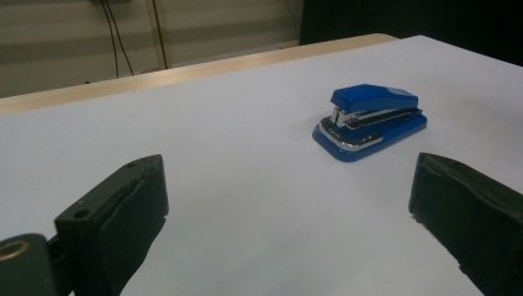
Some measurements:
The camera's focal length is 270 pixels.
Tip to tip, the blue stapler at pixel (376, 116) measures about 11.6 cm.
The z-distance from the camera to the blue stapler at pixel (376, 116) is 27.1 cm.
